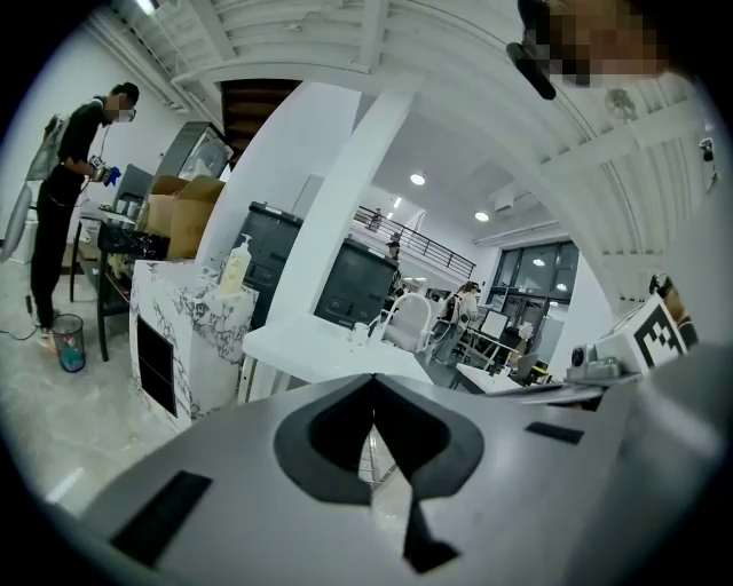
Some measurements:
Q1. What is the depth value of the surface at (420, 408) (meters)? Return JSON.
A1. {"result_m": 0.067}

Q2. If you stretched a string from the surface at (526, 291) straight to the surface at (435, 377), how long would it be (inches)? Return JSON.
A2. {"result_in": 188.3}

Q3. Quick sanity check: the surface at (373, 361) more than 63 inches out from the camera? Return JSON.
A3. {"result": false}

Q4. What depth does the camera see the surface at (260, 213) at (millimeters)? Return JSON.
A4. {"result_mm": 1111}

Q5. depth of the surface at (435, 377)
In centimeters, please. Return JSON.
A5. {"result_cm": 218.1}

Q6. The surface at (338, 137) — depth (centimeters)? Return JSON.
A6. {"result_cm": 171.4}

